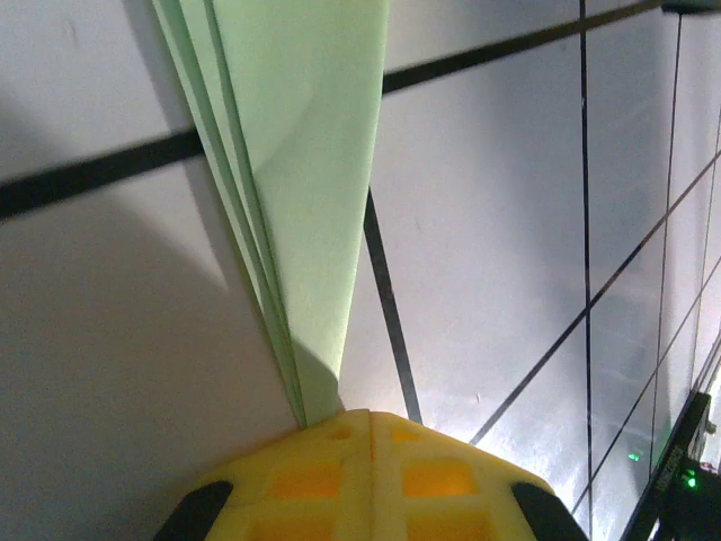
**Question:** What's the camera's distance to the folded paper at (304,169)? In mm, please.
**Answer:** 74 millimetres

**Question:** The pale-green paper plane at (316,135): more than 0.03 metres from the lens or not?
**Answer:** yes

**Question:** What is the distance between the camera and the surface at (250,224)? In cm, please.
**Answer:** 7.0 centimetres

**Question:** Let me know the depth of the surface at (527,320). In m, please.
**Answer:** 0.140 metres

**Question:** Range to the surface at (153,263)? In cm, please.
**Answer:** 6.1 centimetres

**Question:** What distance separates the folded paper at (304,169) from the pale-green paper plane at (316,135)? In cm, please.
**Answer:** 0.6 centimetres

